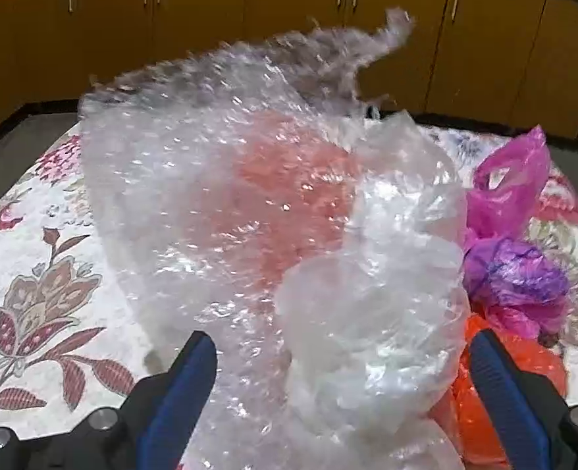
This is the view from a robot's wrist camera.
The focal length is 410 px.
> In this picture, how far from the camera is the spot at (14, 179)? (Unit: feet)
4.1
> I'm wondering how far the spot at (546, 224) is from the spot at (36, 118). (Unit: feet)
6.9
> Check if the spot at (546, 224) is closer to camera than the spot at (520, 282).
no
> depth of the spot at (507, 18)
(Unit: feet)
4.1
> does the spot at (286, 318) sit closer to the lens than the spot at (236, 16) does
yes
> Where along the depth axis is the spot at (36, 118), counting from the camera? (Unit: feet)
5.5
